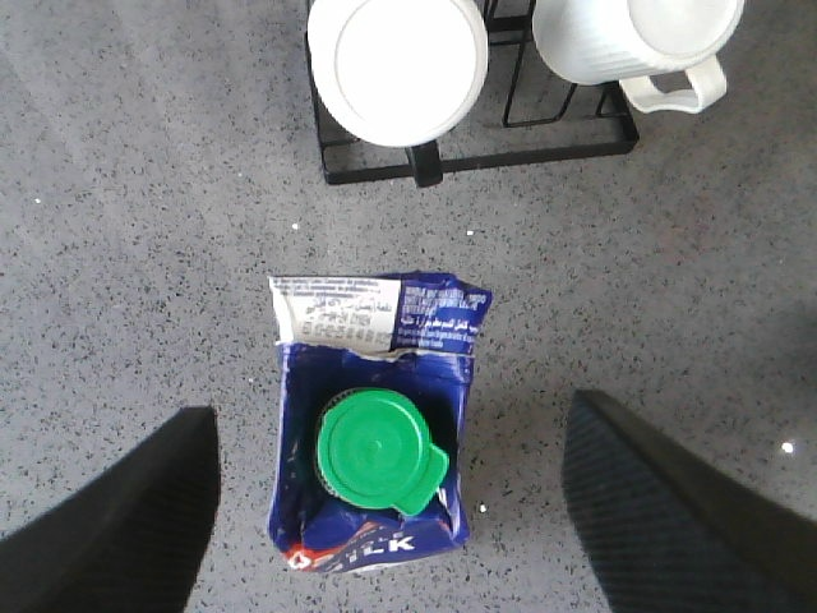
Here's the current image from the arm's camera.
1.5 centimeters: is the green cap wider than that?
yes
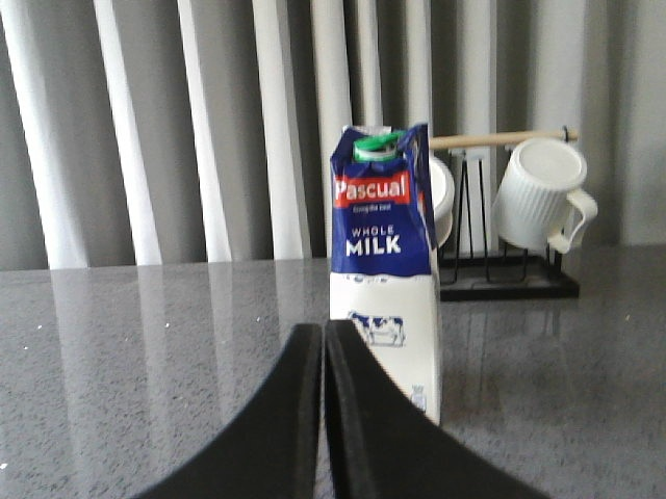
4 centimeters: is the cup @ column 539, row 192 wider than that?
yes
